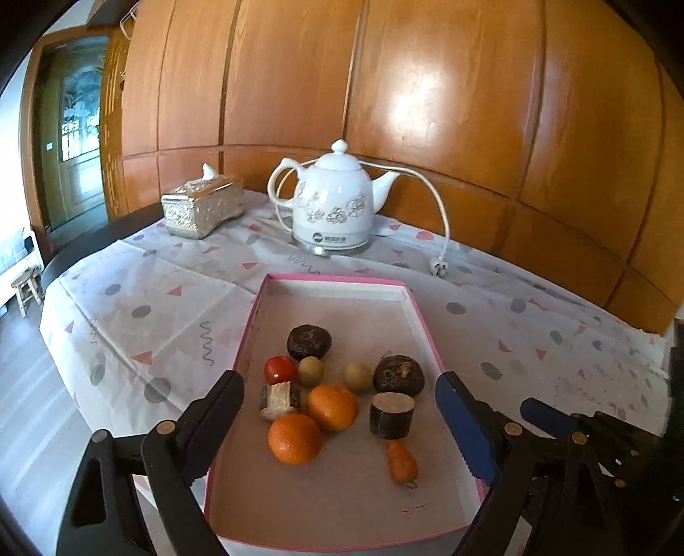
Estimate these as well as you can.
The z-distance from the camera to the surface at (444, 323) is 33.2cm.
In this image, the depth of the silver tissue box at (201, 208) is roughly 44.3cm.
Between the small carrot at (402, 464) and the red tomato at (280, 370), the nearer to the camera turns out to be the small carrot.
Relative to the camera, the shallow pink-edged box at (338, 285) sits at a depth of 34.2cm.
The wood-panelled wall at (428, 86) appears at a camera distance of 37.7cm.
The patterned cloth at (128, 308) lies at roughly 27.9cm from the camera.
